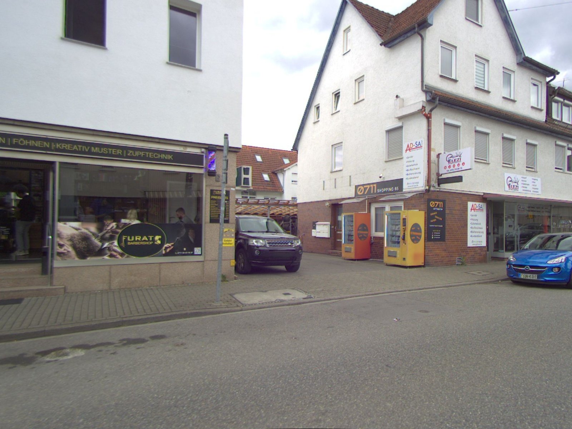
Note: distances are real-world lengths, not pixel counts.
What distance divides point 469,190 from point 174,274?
37.2 ft

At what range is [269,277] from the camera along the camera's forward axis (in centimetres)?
941

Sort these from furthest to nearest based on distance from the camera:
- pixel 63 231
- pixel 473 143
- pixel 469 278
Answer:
pixel 473 143, pixel 469 278, pixel 63 231

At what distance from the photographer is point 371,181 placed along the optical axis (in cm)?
1474

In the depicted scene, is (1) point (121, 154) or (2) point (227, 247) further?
(2) point (227, 247)

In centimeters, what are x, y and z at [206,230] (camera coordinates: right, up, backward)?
(-192, -38, -879)

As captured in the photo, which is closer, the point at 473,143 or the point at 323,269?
the point at 323,269

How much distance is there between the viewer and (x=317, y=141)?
18.8m

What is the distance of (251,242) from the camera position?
988cm

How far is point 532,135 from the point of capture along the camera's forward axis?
52.0 ft

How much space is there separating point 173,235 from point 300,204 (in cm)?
1259

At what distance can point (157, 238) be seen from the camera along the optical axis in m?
8.32

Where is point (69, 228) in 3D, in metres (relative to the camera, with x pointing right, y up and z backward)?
(-4.44, -0.29, -7.59)

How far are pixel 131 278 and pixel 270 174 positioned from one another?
34.6m

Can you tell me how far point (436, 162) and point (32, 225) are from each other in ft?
43.9

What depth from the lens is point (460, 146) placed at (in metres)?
13.4

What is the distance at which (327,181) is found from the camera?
1786 cm

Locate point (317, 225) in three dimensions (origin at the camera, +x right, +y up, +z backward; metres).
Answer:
(1.69, -0.54, -18.44)

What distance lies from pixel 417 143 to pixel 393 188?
1932 millimetres

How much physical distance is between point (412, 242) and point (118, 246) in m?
9.14

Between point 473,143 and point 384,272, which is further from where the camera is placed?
point 473,143

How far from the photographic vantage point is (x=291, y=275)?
378 inches

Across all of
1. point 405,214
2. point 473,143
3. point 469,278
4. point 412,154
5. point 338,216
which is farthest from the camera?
point 338,216
